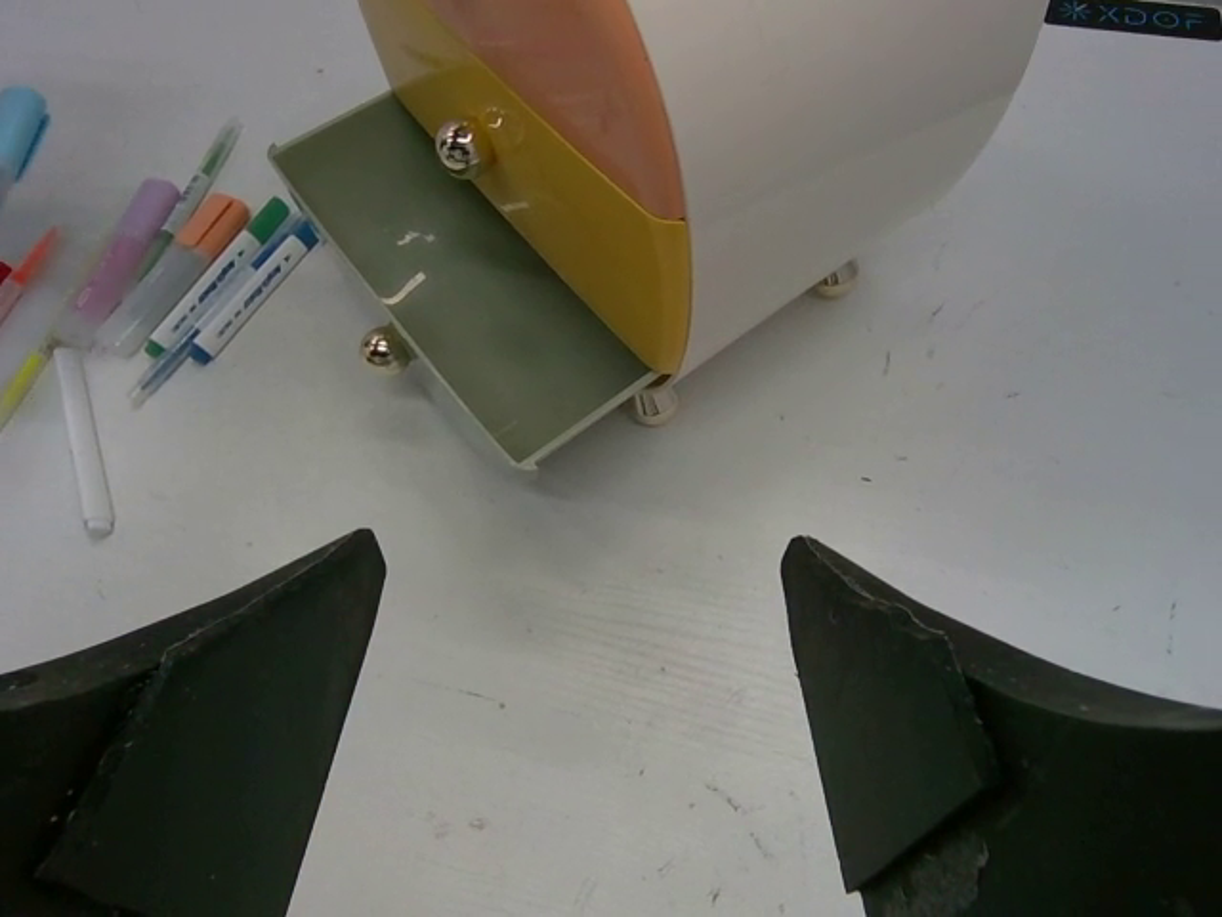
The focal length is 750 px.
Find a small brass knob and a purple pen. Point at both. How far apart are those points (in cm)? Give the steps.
Small brass knob: pixel (464, 148), depth ≈ 28.2 cm
Purple pen: pixel (111, 277), depth ≈ 43.4 cm
Offset across the image ≈ 23.8 cm
Depth offset = 43.4 − 28.2 = 15.2 cm
Straight-line distance = √(offset across the image² + depth offset²) = √(23.8² + 15.2²) = 28.2 cm
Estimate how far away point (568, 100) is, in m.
0.219
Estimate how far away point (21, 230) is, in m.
0.472
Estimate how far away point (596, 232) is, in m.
0.255
